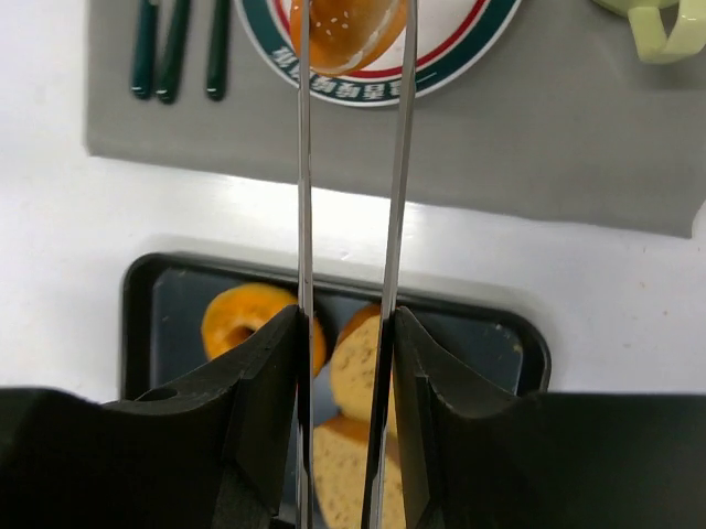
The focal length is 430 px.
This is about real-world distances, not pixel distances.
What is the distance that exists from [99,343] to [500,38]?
0.421 meters

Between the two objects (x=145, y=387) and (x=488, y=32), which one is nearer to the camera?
(x=488, y=32)

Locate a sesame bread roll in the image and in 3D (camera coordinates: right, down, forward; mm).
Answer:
(342, 28), at (-9, -98, 181)

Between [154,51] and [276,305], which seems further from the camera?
[154,51]

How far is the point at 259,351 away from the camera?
10.1 centimetres

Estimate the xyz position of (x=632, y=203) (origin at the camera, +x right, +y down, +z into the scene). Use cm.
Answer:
(17.0, -3.7, 27.0)

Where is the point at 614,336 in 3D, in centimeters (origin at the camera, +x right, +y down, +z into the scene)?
(17.3, 5.2, 29.4)

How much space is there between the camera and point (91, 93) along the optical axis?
1.169ft

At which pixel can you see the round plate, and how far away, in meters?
[463, 44], 0.275 meters

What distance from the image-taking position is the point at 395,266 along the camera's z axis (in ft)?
1.039

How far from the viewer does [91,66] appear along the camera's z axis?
1.166ft

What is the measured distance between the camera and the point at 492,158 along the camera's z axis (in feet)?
0.945

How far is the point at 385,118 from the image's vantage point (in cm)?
30.1

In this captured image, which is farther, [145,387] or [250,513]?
[145,387]

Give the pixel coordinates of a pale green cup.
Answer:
(662,28)

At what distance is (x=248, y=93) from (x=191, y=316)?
0.629ft

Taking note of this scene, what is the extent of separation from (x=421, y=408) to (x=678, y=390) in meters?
0.310

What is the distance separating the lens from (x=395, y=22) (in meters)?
0.182

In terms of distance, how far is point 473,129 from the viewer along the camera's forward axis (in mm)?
289

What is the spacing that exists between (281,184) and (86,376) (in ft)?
0.899
